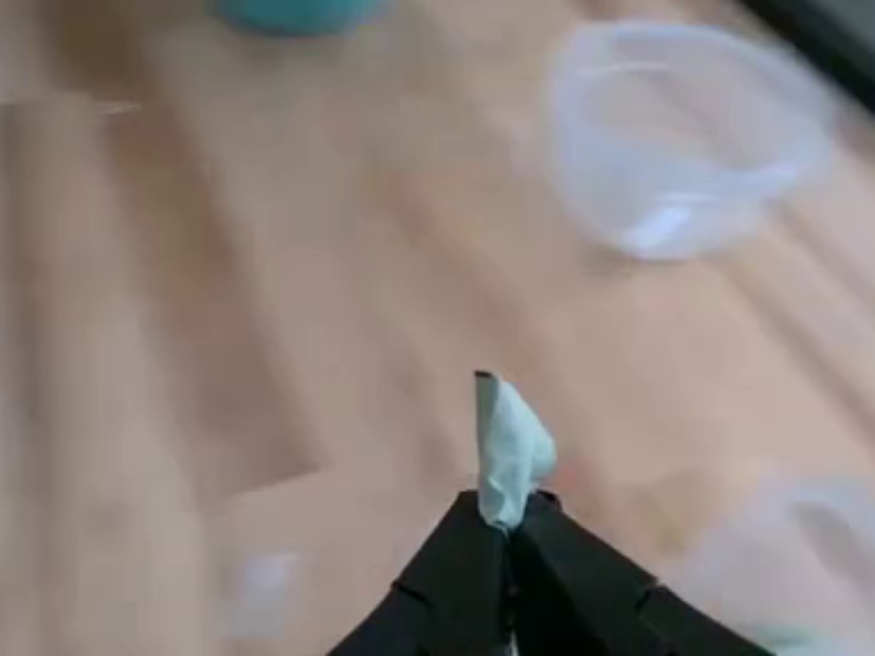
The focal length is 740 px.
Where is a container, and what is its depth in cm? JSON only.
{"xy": [691, 113], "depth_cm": 32.2}
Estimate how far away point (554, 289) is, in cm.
28.7
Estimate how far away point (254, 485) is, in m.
0.228
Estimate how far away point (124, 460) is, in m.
0.230
